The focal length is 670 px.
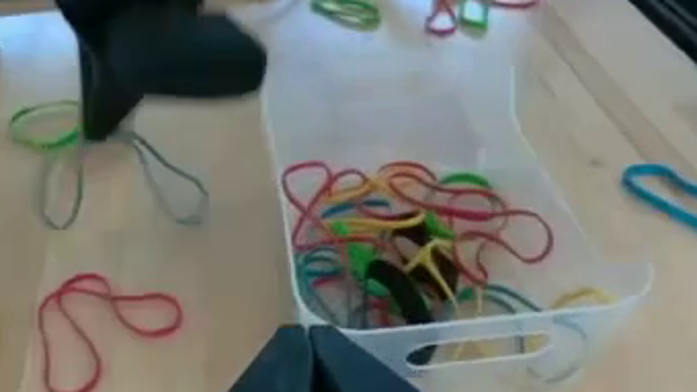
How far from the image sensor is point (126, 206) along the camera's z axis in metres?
0.409

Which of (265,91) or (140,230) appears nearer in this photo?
(140,230)

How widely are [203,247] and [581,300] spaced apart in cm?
20.7

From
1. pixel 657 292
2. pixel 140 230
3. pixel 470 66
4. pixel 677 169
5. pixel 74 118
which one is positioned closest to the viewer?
pixel 657 292

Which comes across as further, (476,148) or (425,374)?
(476,148)

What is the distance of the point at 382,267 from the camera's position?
0.328 metres

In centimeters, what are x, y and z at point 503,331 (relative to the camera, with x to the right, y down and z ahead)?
(5.7, 5.1, 25.7)

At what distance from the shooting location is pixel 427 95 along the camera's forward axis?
0.507 m

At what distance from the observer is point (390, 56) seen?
552 millimetres

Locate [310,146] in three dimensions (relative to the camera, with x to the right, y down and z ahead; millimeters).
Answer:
(-28, -33, 459)

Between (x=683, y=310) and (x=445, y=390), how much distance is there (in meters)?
0.148

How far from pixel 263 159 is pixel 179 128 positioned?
0.241 feet

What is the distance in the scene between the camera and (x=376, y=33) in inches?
22.78

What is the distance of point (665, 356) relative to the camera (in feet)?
1.106

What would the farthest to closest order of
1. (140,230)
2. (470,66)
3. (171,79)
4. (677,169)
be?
(470,66)
(677,169)
(140,230)
(171,79)

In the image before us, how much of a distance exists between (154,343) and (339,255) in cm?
10.9

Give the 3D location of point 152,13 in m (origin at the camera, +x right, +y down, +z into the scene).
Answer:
(-0.085, -0.079, 0.282)

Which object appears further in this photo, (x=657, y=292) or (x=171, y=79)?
(x=657, y=292)

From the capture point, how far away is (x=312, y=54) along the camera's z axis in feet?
1.810

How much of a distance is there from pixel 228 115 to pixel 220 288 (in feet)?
0.556

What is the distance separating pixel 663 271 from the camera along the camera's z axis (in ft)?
1.244

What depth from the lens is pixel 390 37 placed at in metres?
0.572

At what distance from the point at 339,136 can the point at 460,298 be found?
0.542 ft
